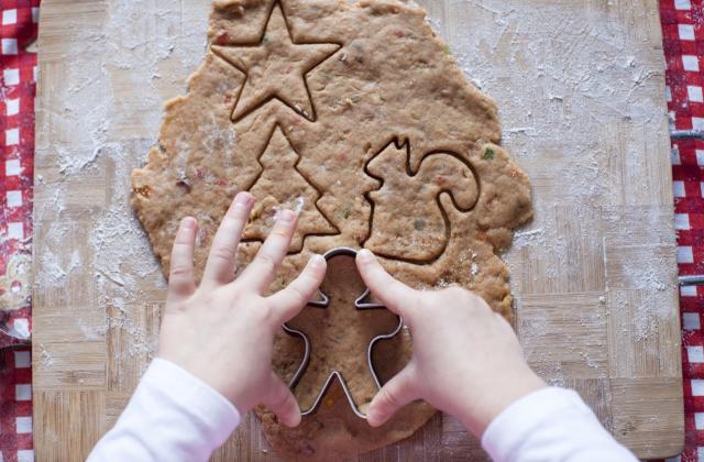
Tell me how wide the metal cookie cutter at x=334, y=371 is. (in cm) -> ~5.4 centimeters.
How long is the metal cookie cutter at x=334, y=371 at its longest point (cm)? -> ~8.2 centimeters.
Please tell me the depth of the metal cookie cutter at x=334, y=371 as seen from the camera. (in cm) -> ~53.0 centimeters.
